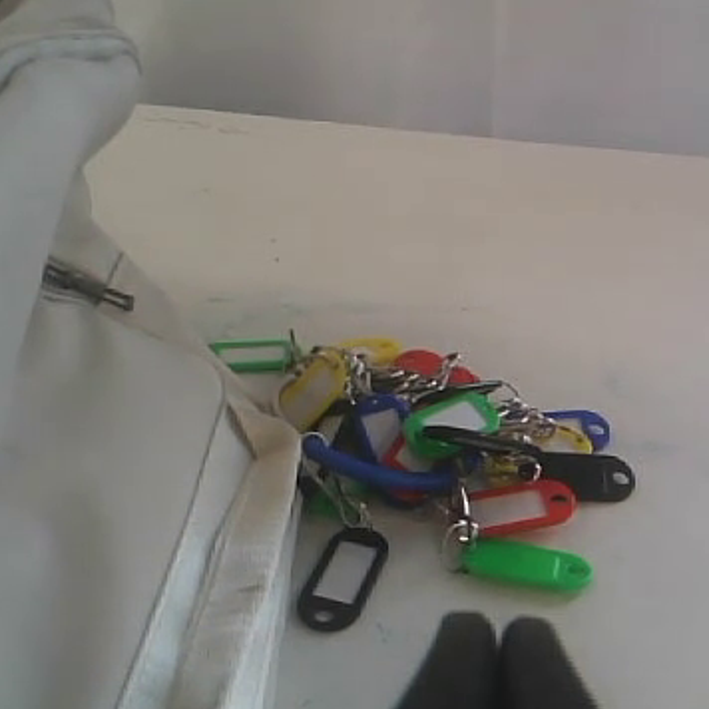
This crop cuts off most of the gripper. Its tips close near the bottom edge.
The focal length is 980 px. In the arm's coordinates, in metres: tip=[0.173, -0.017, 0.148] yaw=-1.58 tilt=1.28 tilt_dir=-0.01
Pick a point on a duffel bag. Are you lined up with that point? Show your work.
Duffel bag: at (26, 492)
Where the gripper would land if lowered straight down: below the image
Error right in the image ≈ -0.125 m
Error up in the image ≈ 0.129 m
Image right, in the arm's axes = (cos(yaw), sin(yaw)) = (cos(-1.58), sin(-1.58)) = (-0.009, -1.000)
Image up, in the arm's axes = (-sin(yaw), cos(yaw)) = (1.000, -0.009)
Move = error right * image right + error up * image up = -0.125 * (-0.009, -1.000) + 0.129 * (1.000, -0.009) = (0.130, 0.124) m
Goal = tip + move = (0.173, -0.017) + (0.130, 0.124) = (0.303, 0.107) m
Distance to move = sqrt(0.130^2 + 0.124^2) = 0.180 m
Lined up (within 0.02 m)? 0.180 >= 0.02, so no
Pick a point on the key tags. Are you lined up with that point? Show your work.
Key tags: at (453, 472)
Where the gripper would land if lowered straight down: below the image
Error right in the image ≈ -0.011 m
Error up in the image ≈ 0.210 m
Image right, in the arm's axes = (cos(yaw), sin(yaw)) = (cos(-1.58), sin(-1.58)) = (-0.009, -1.000)
Image up, in the arm's axes = (-sin(yaw), cos(yaw)) = (1.000, -0.009)
Move = error right * image right + error up * image up = -0.011 * (-0.009, -1.000) + 0.210 * (1.000, -0.009) = (0.210, 0.009) m
Goal = tip + move = (0.173, -0.017) + (0.210, 0.009) = (0.383, -0.008) m
Distance to move = sqrt(0.210^2 + 0.009^2) = 0.210 m
Lined up (within 0.02 m)? 0.210 >= 0.02, so no
